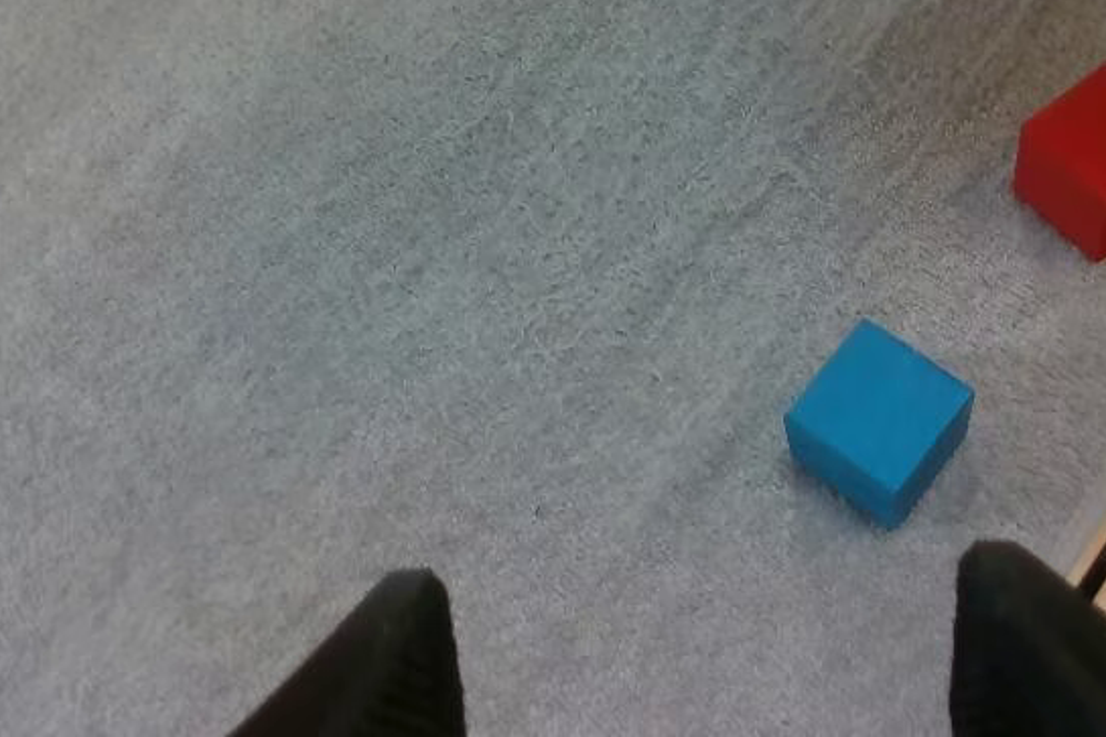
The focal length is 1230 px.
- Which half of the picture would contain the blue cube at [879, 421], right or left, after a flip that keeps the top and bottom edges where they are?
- left
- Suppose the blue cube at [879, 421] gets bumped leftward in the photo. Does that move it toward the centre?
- yes
